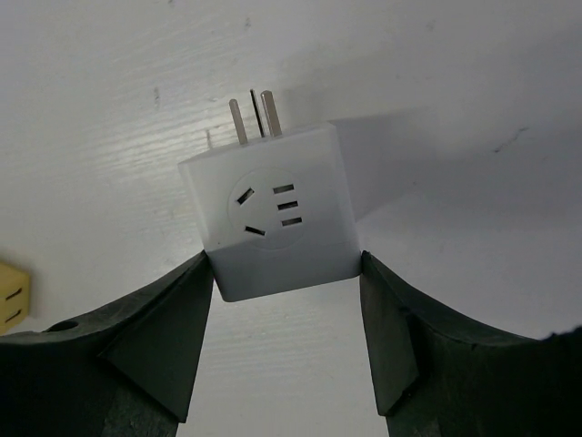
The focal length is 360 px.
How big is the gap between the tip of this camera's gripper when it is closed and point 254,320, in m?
0.085

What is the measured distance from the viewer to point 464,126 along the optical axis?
16.6 centimetres

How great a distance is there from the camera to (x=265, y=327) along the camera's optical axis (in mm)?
218

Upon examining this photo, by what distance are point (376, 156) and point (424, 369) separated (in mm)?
123

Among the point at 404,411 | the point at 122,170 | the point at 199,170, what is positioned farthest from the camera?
the point at 122,170

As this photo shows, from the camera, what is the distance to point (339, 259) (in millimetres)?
133

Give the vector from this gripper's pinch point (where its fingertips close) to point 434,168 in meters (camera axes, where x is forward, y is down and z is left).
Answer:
(0.025, -0.042, -0.072)

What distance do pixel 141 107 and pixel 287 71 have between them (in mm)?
82

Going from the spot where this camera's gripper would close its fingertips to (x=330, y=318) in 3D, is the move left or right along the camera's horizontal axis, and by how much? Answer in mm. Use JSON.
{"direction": "right", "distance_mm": 24}

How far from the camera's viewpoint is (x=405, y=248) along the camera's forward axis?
0.618 ft

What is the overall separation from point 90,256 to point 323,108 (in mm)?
172

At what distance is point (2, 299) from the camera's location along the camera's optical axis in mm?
225

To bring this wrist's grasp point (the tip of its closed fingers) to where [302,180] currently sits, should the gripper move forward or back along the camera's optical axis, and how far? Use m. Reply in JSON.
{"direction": "back", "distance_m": 0.025}

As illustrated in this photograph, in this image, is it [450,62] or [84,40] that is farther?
[84,40]

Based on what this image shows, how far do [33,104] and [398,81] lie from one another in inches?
7.95

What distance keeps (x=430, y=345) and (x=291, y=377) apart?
0.180 meters

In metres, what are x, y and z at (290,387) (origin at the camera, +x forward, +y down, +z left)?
(0.229, 0.110, 0.005)

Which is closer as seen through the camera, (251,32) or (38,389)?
(38,389)

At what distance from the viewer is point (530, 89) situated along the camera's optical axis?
15.7 centimetres

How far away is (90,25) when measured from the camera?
0.600 ft

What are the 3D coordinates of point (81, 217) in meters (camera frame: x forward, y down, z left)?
(0.218, 0.000, 0.134)

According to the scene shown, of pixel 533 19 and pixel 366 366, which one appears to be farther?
pixel 366 366

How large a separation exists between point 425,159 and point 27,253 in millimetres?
255

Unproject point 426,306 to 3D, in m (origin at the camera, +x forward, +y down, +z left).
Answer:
(0.090, 0.023, -0.032)

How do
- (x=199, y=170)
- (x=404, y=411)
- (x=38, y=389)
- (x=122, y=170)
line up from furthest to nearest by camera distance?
(x=122, y=170) → (x=199, y=170) → (x=404, y=411) → (x=38, y=389)

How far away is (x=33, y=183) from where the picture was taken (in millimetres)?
218

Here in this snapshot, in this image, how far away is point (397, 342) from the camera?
0.089 m
